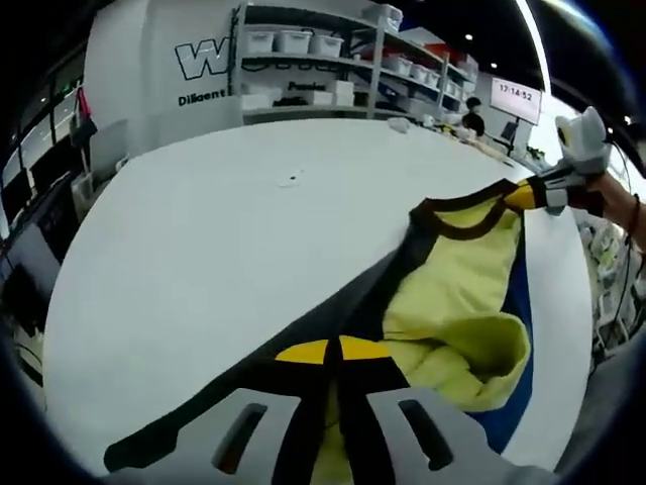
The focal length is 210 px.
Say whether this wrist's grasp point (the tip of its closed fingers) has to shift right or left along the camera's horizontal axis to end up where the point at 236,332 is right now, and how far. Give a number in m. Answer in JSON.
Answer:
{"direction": "left", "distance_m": 0.069}

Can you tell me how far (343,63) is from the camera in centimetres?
170.4

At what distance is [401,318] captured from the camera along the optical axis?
0.143 meters

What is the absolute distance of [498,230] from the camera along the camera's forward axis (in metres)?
0.209

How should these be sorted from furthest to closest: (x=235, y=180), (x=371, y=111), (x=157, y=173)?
(x=371, y=111)
(x=157, y=173)
(x=235, y=180)

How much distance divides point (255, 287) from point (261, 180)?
8.75 inches

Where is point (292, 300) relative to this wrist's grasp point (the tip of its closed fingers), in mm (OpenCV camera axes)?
(-28, -1, 52)

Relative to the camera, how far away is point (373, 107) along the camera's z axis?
2.156 metres

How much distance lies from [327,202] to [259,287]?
16.1 cm

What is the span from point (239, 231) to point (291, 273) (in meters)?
0.090

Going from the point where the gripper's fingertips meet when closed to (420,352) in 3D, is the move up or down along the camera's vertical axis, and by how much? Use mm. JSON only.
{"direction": "down", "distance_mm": 28}

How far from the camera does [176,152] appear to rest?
50.8 centimetres

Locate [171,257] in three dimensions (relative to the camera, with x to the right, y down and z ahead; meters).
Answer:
(-0.178, 0.017, 0.196)

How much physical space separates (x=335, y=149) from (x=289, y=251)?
0.379 m

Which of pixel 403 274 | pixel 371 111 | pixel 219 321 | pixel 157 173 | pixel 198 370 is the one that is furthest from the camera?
pixel 371 111

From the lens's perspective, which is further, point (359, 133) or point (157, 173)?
point (359, 133)

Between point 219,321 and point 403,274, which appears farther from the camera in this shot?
point 403,274

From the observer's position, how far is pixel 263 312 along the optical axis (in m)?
0.164

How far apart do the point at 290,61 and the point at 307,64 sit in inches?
14.69

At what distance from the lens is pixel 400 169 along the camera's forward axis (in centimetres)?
43.5

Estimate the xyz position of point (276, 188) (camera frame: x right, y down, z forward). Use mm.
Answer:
(-81, -84, 322)

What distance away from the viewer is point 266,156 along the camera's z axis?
43.7 cm

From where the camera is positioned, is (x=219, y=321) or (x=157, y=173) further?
(x=157, y=173)

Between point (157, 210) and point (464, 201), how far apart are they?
1.499 feet

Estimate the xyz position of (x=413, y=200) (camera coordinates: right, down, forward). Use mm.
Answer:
(141, -69, 330)

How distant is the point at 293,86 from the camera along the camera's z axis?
2.079 meters

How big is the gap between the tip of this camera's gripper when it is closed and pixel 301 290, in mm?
65
